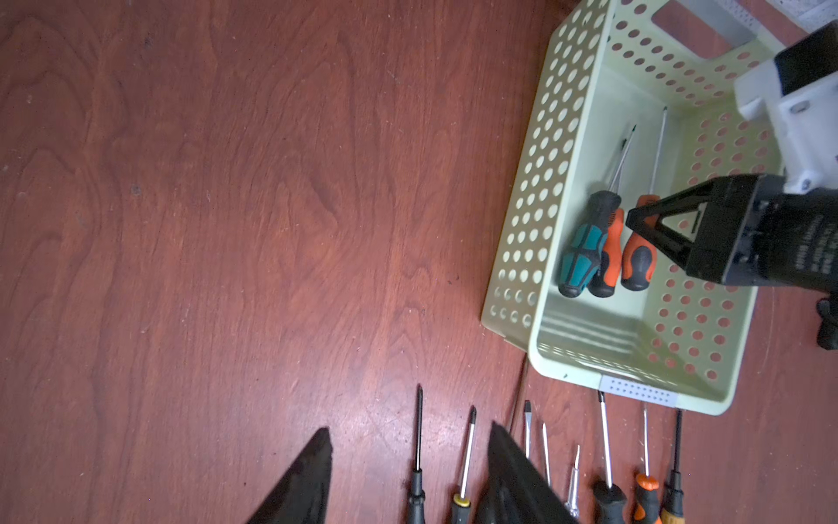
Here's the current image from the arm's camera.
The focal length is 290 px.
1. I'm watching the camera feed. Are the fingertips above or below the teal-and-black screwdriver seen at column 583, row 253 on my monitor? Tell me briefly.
The fingertips appear below the teal-and-black screwdriver seen at column 583, row 253 in the picture.
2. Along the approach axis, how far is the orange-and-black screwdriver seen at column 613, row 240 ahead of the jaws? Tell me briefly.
Roughly 20.0cm.
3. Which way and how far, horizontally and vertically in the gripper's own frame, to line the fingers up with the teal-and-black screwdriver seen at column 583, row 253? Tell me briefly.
Move 15.3cm right and 2.2cm down.
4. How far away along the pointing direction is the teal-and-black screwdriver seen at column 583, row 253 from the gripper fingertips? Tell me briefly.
Approximately 17.8cm.
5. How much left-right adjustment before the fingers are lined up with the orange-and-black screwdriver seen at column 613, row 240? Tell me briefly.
From here, 19.3cm right.
